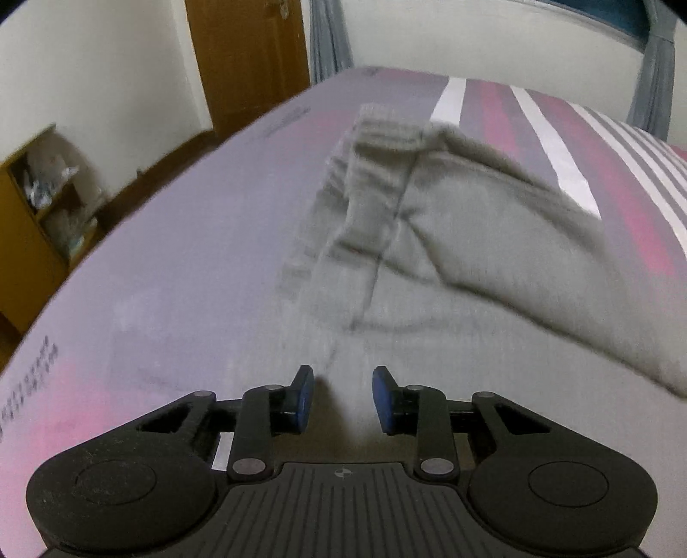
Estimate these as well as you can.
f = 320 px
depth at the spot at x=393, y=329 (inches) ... 6.9
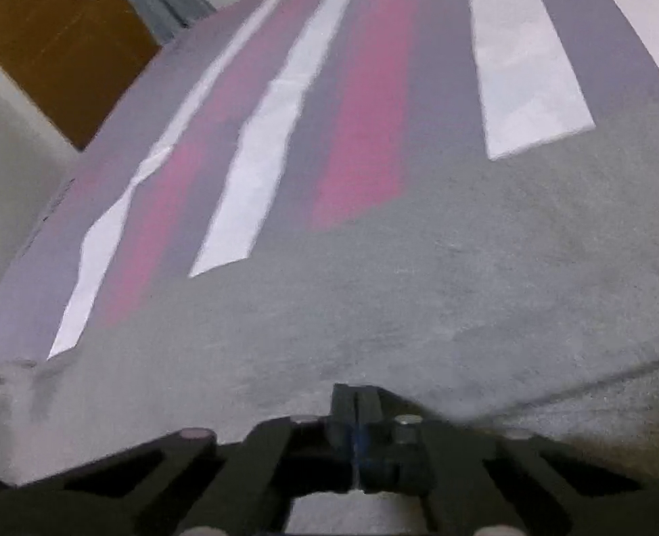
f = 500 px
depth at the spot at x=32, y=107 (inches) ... 78.7
